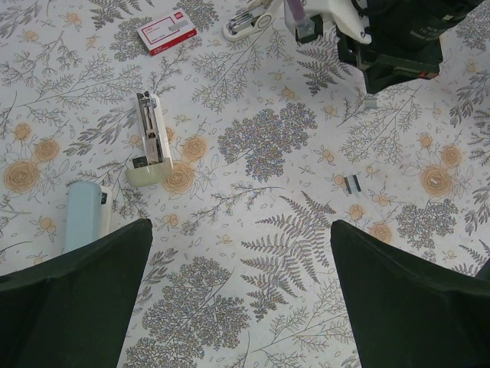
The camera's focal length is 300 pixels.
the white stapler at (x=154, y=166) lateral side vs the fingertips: left
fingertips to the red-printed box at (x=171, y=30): 33.8 centimeters
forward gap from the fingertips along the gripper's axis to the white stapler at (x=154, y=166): 12.6 centimeters
